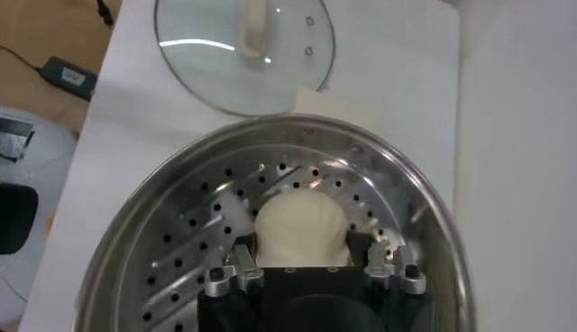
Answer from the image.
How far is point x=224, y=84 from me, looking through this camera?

about 449mm

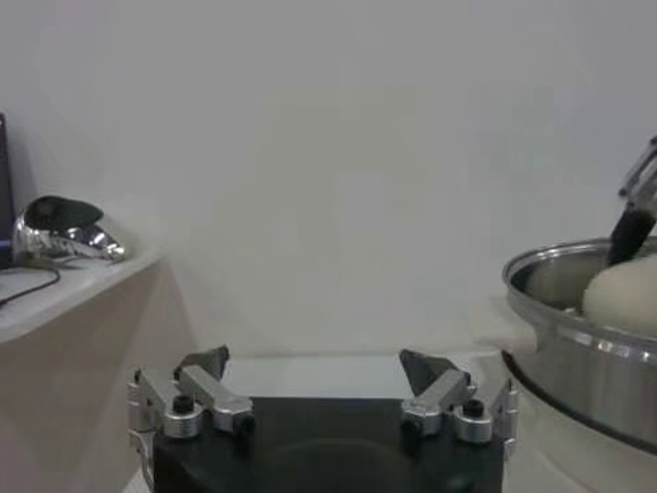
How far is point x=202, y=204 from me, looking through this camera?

about 726mm

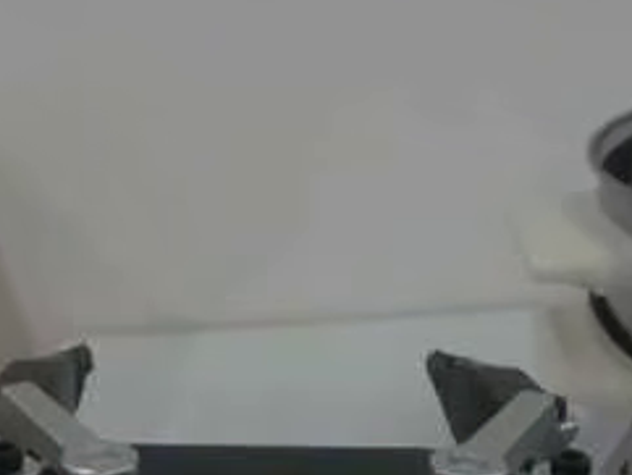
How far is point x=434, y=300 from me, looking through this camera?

about 769mm

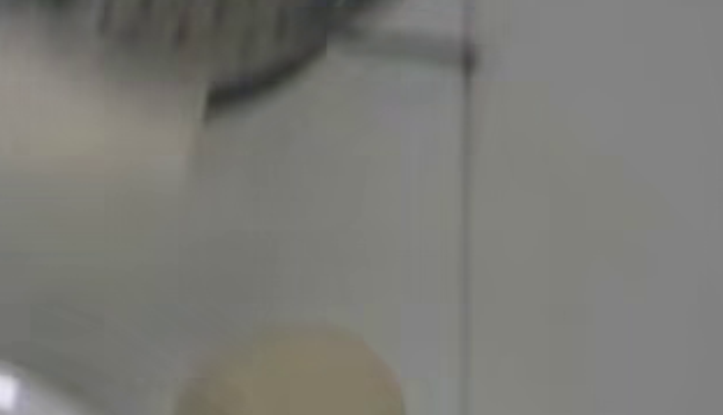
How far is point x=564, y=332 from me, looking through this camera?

about 547mm

